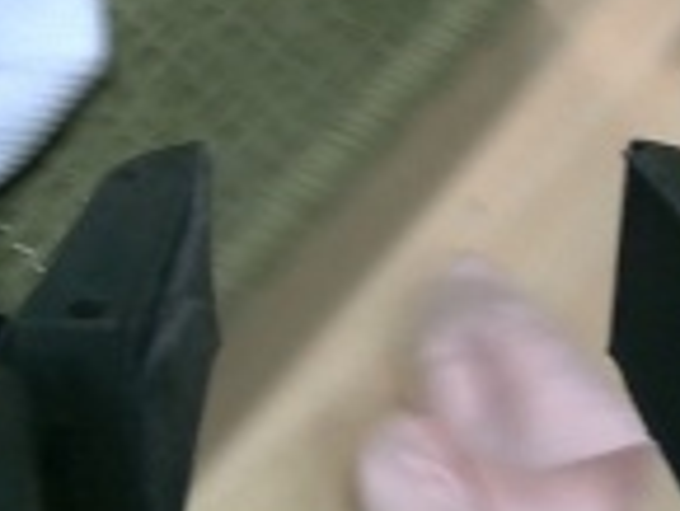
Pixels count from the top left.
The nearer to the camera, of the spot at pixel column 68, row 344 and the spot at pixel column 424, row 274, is the spot at pixel column 68, row 344.
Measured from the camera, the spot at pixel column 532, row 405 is 323 mm away.
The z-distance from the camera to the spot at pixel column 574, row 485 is 324 mm.
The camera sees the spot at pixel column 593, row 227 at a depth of 346 mm.
